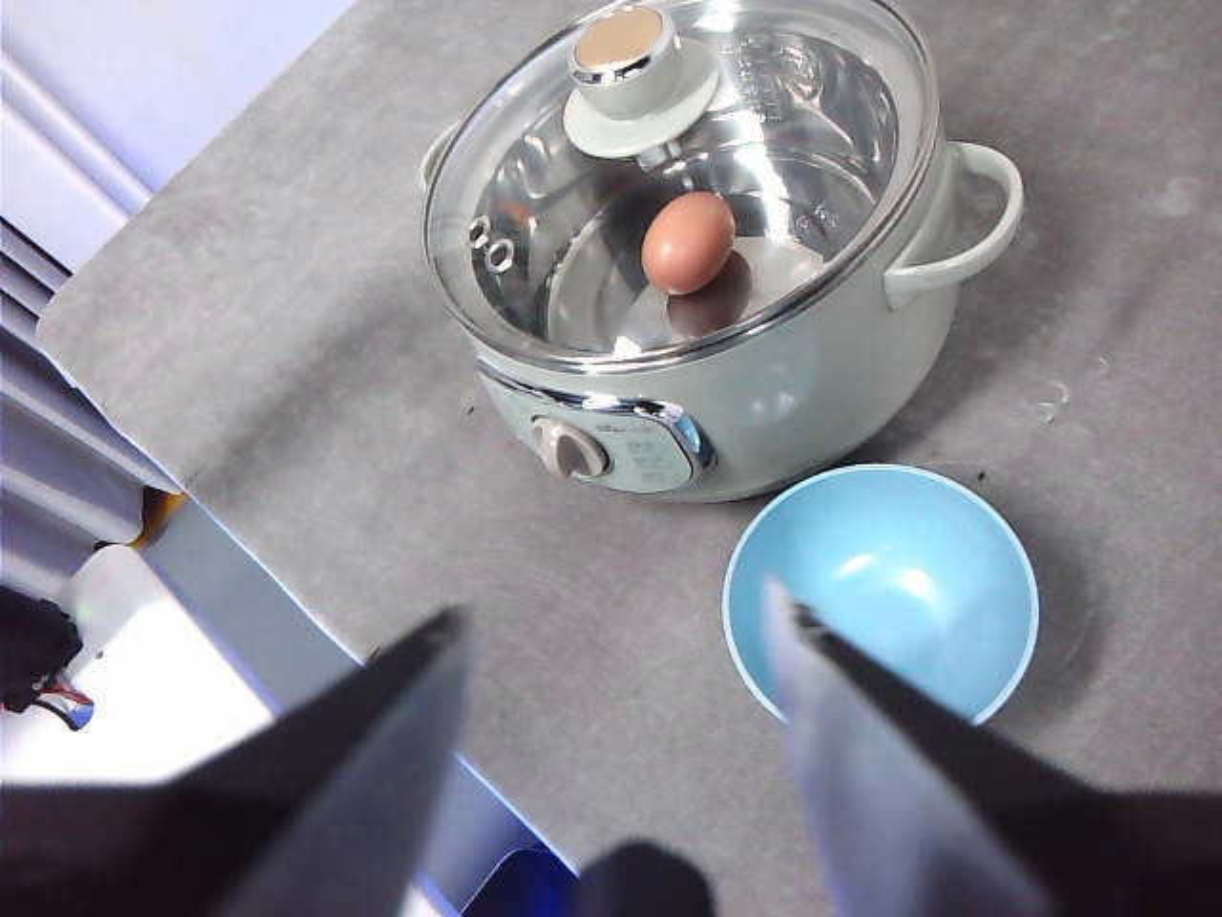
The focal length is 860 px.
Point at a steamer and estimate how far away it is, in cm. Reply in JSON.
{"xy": [802, 381], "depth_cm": 34.5}
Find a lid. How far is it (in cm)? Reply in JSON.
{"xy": [802, 117], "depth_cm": 42.2}
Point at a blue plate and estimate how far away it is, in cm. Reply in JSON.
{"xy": [883, 593], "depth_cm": 38.7}
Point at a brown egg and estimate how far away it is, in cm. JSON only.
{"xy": [688, 239], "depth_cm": 42.6}
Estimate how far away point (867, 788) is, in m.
0.10
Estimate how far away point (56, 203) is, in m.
1.32
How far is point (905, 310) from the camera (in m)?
0.35
